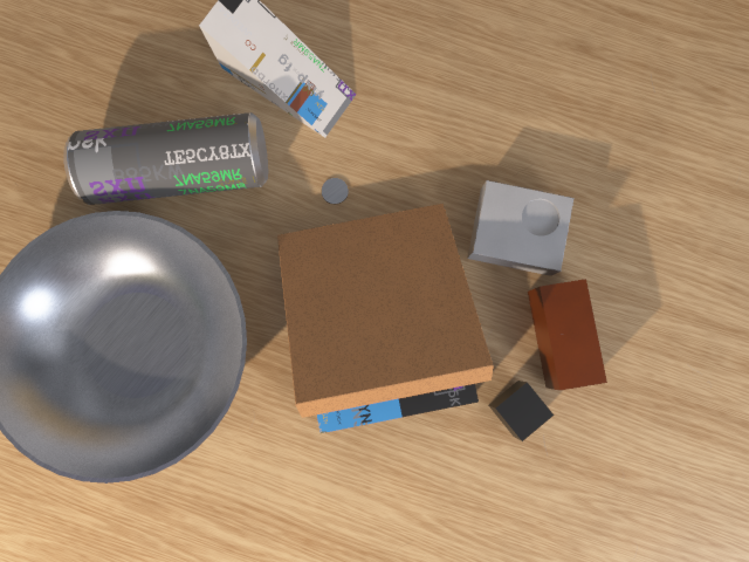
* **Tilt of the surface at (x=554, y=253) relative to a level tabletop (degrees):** 0
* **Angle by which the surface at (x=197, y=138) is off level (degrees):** 8
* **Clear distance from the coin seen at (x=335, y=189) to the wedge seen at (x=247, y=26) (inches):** 1.3
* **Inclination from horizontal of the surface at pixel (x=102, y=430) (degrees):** 41
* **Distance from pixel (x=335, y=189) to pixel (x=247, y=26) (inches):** 5.1
